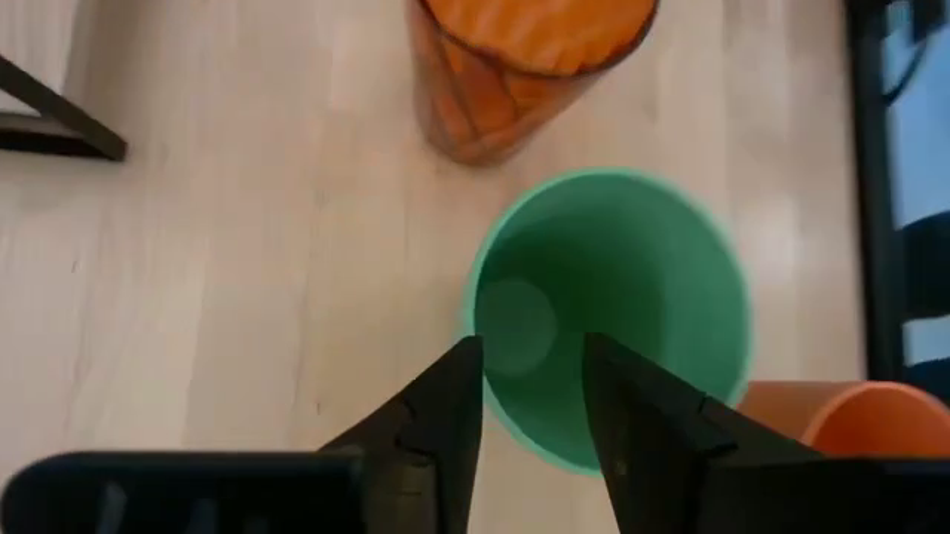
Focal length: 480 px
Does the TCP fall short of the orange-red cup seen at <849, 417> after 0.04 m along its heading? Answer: yes
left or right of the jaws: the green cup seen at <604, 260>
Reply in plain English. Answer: With the gripper as reference, the green cup seen at <604, 260> sits to the right.
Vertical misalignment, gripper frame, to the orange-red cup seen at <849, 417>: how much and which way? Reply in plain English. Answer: In end-effector coordinates, the vertical delta from the gripper's pointing axis to the orange-red cup seen at <849, 417> is 0.075 m down.
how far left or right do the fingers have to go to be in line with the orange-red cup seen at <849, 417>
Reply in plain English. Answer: The lateral offset of the orange-red cup seen at <849, 417> from the gripper fingertips is 0.150 m to the right.
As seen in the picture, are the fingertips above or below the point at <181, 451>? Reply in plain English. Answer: The fingertips appear above the point at <181, 451> in the picture.
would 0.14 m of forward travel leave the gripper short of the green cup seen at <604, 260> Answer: no
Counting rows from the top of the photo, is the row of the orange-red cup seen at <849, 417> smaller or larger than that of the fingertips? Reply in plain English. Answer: The row number is larger for the orange-red cup seen at <849, 417>.
